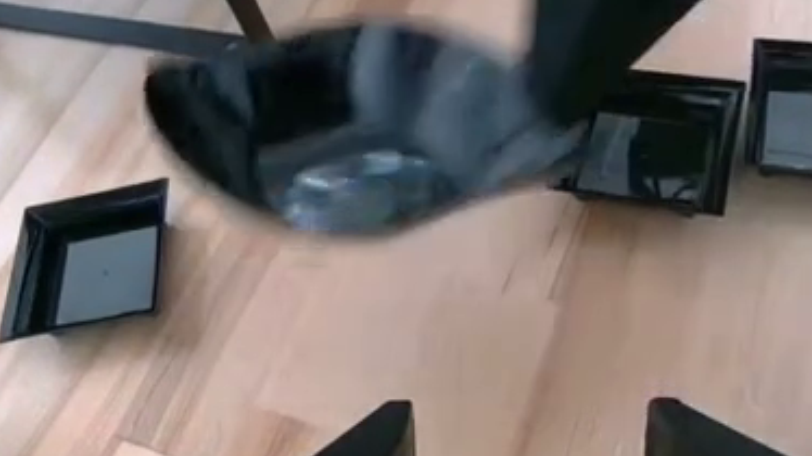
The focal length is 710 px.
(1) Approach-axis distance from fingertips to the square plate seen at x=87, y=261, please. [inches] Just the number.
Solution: 6.9
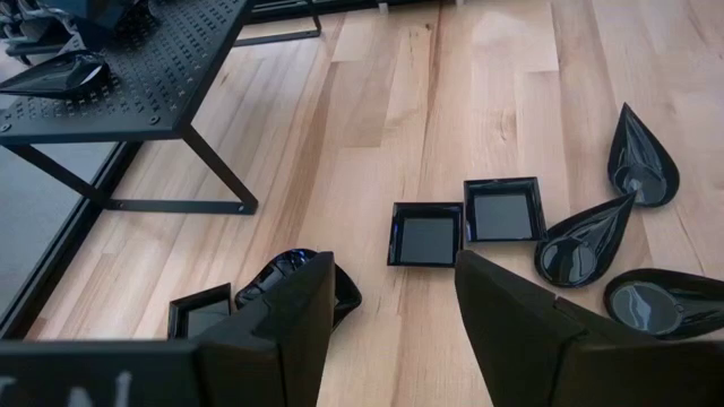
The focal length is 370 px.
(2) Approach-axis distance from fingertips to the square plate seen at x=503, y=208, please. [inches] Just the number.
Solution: 8.0
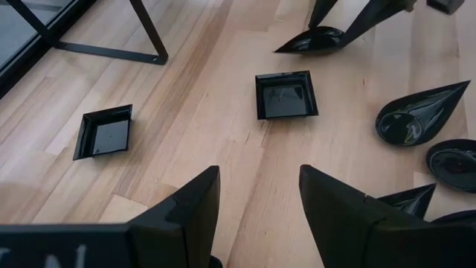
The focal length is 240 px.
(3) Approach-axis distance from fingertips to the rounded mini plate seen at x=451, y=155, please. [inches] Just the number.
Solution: 3.9
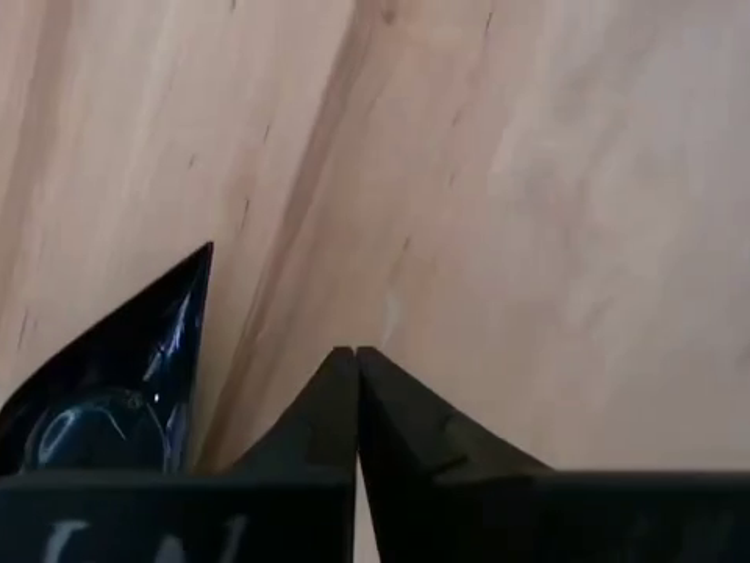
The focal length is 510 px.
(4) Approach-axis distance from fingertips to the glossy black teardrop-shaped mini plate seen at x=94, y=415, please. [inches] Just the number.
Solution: 0.3
